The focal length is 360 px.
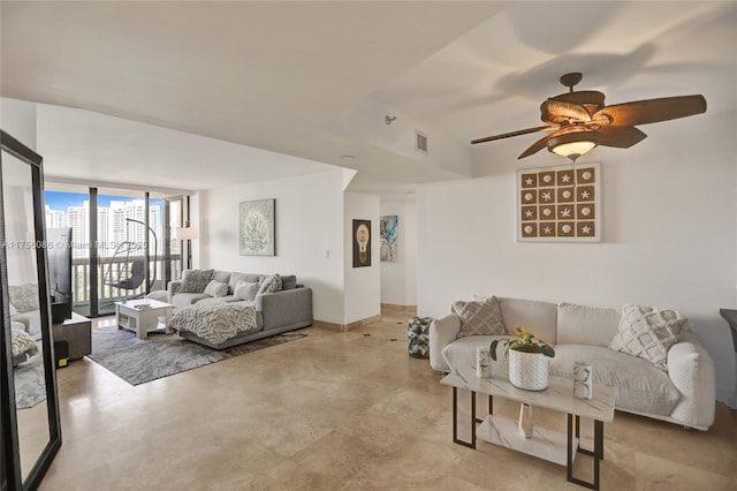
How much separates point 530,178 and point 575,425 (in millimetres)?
2493

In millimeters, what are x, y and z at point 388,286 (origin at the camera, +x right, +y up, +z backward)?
(418, -847, -7496)

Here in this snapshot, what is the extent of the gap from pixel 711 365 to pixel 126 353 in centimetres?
580

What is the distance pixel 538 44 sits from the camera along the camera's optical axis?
2012 millimetres

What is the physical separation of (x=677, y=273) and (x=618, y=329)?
768 mm

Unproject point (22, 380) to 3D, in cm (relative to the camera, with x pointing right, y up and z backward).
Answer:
(-204, -80, -213)

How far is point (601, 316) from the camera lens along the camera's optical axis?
11.0ft

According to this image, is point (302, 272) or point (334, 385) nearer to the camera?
point (334, 385)

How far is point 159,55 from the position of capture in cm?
157

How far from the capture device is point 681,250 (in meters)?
3.26

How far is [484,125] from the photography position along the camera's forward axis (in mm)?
3467

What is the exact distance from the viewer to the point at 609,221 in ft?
11.8

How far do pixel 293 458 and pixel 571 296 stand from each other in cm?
311

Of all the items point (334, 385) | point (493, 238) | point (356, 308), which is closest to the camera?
point (334, 385)

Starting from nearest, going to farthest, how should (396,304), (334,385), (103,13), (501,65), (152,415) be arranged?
1. (103,13)
2. (501,65)
3. (152,415)
4. (334,385)
5. (396,304)

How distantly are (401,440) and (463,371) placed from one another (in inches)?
25.6

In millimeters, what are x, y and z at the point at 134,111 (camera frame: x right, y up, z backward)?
(-1419, 812, -2189)

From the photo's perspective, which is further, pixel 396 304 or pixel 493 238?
pixel 396 304

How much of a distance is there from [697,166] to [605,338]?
5.62ft

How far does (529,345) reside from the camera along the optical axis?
2338 millimetres

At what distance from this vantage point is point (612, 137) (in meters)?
2.42

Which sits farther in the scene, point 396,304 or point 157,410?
point 396,304

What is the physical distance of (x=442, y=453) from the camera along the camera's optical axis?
237 cm
